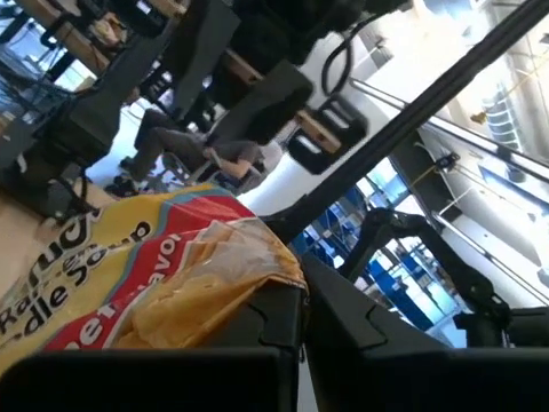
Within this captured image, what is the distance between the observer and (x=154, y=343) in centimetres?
8.3

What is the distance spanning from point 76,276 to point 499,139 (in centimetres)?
369.7

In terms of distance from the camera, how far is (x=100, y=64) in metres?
1.53

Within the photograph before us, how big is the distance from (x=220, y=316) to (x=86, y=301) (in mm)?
41

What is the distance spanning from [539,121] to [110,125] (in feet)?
11.77

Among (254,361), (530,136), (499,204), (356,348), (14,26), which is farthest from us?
(499,204)

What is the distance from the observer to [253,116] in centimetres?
22.5

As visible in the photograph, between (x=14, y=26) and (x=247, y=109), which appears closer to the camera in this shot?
(x=247, y=109)

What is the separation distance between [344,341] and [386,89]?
14.201 ft

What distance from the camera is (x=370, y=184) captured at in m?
5.17

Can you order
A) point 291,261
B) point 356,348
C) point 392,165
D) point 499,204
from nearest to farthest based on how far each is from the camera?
point 356,348 < point 291,261 < point 499,204 < point 392,165

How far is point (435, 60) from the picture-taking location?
3.67 metres

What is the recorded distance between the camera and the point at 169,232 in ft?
0.36

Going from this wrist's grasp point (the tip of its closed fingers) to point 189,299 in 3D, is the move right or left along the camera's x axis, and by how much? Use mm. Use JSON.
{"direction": "left", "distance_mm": 29}

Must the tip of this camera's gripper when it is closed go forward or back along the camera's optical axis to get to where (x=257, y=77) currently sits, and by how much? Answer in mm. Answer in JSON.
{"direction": "forward", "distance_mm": 131}

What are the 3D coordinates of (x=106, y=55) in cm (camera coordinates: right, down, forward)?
(-71.2, -63.9, 155.8)

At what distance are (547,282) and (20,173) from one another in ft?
16.14

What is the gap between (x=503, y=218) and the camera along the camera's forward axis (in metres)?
4.25

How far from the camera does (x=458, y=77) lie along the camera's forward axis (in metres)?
0.63

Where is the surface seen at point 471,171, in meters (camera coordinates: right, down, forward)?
(2.442, -0.431, 4.606)

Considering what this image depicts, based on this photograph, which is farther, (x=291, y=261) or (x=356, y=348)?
(x=291, y=261)

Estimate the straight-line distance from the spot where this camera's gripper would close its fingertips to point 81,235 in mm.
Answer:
74

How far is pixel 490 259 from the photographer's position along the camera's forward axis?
4531 mm

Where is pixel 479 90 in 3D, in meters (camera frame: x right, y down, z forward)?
(1.746, -0.977, 3.164)

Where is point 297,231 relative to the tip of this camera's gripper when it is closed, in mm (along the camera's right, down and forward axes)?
(34, 26, 559)

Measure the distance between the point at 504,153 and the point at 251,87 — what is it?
3.11m

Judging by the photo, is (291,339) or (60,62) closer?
(291,339)
